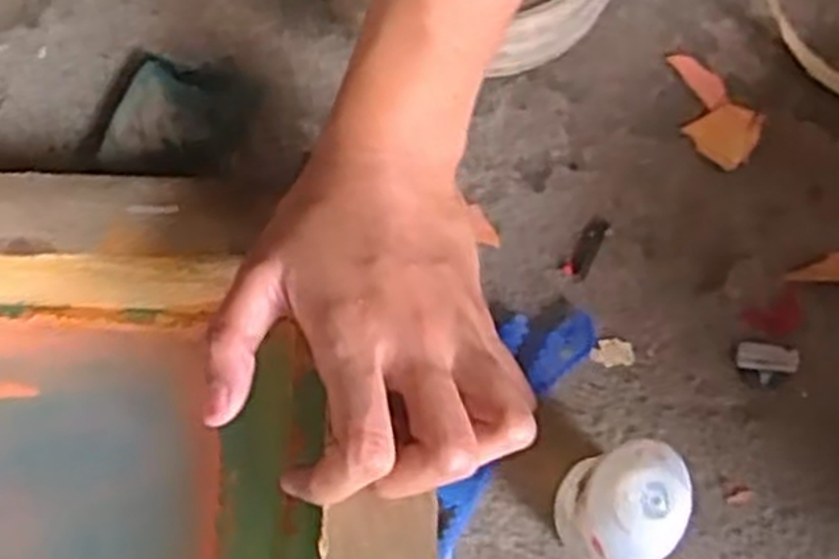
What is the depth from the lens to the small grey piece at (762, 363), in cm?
39.7
